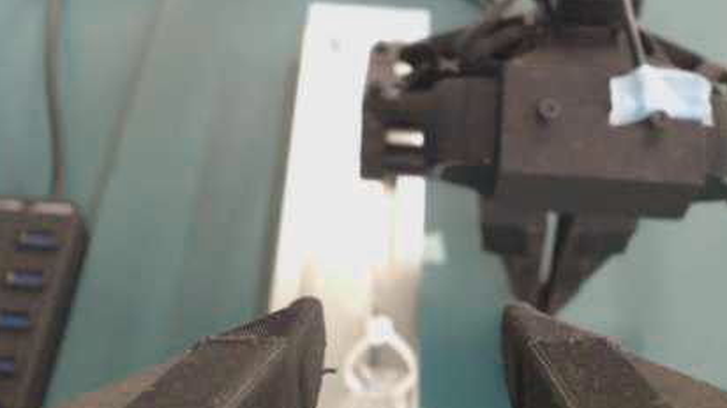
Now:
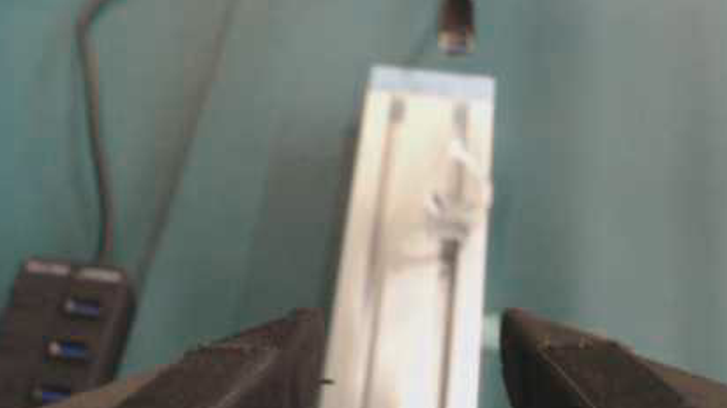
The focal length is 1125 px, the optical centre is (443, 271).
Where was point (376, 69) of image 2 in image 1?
[315, 7]
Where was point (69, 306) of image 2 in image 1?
[23, 238]
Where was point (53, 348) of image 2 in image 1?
[10, 277]
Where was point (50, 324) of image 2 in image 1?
[5, 254]
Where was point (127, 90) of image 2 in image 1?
[73, 39]
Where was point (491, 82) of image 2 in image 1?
[426, 14]
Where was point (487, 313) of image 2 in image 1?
[429, 230]
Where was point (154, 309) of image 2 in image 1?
[107, 240]
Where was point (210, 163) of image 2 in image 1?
[157, 103]
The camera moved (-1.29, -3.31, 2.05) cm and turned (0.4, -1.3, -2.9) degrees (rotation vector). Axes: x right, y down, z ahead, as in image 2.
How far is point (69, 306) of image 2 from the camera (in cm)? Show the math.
In image 1: (23, 238)
Lens distortion: small
Corrected for the turn = (23, 238) rotated by (-0.4, 1.3, 2.9) degrees = (54, 226)
Shift in y = 226 - 306 = -80 px
Pixels from centre = 226 - 271 = -45 px
Depth = (focal length · move down - pixels from centre · move ahead) / shift = (1125 · (-3.31) - (-45) · 2.05) / (-80) = (-3723.75 - (-92.25)) / (-80) = -3631.5 / (-80) = 45.4 cm
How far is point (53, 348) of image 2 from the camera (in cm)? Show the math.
In image 1: (10, 277)
Lens distortion: small
Corrected for the turn = (10, 277) rotated by (-0.4, 1.3, 2.9) degrees = (39, 264)
Shift in y = 264 - 348 = -84 px
Pixels from centre = 264 - 271 = -7 px
Depth = (focal length · move down - pixels from centre · move ahead) / shift = (1125 · (-3.31) - (-7) · 2.05) / (-84) = (-3723.75 - (-14.35)) / (-84) = -3709.4 / (-84) = 44.2 cm
